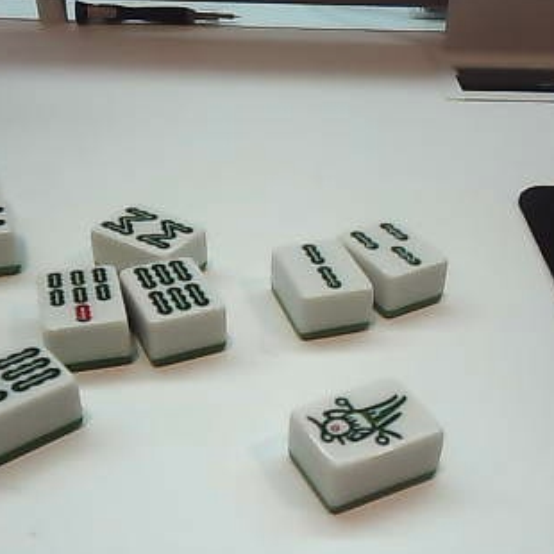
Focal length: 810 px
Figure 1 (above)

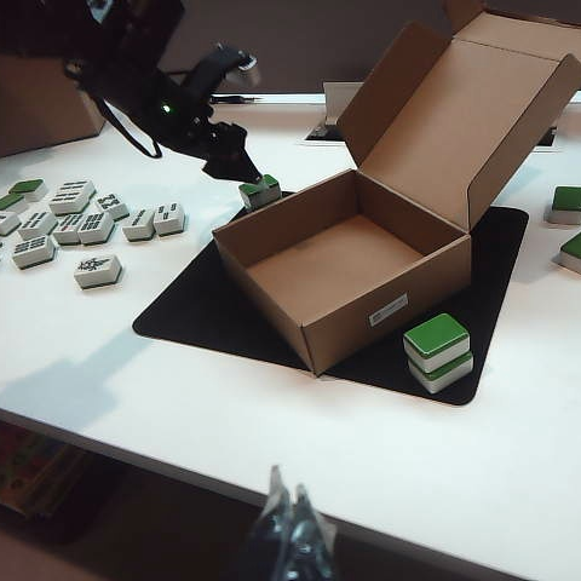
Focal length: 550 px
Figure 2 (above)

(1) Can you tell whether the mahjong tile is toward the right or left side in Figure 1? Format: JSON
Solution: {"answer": "right"}
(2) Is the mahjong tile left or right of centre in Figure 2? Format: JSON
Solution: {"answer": "left"}
